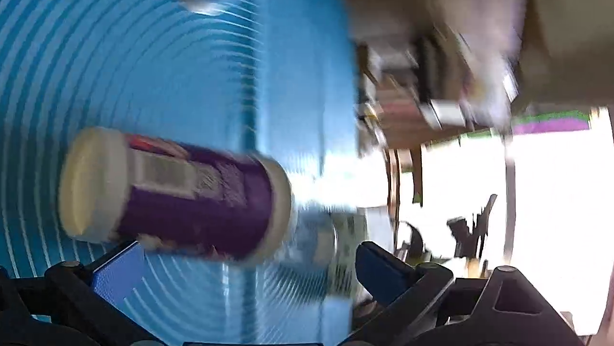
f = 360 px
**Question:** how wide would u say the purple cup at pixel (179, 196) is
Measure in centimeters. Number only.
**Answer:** 5.3

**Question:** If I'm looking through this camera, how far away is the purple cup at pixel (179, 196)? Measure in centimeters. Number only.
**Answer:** 15.9

